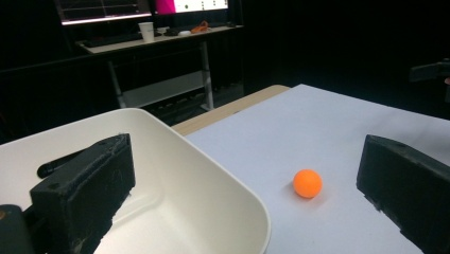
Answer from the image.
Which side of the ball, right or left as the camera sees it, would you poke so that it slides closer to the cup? right
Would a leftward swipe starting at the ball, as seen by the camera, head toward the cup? yes
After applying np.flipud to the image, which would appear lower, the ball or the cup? the cup
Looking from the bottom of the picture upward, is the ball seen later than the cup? no
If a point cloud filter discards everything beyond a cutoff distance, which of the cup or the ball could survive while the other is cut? the ball
